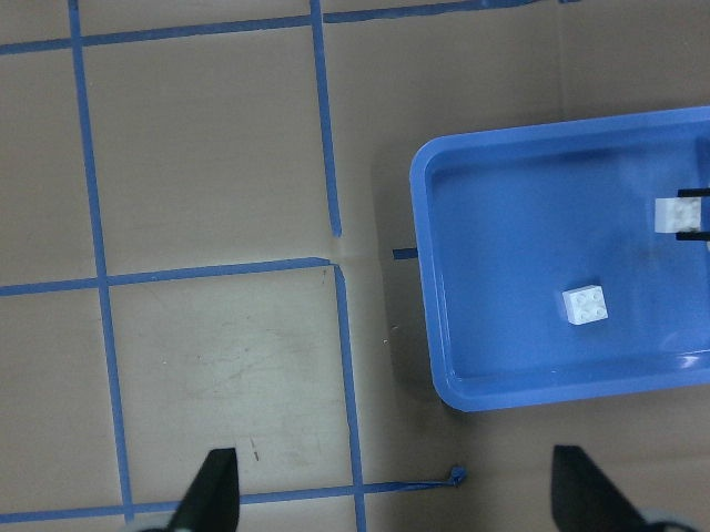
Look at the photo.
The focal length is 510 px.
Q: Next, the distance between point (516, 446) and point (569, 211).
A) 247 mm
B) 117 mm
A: A) 247 mm
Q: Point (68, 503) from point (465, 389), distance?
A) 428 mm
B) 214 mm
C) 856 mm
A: A) 428 mm
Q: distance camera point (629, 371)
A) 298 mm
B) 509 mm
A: B) 509 mm
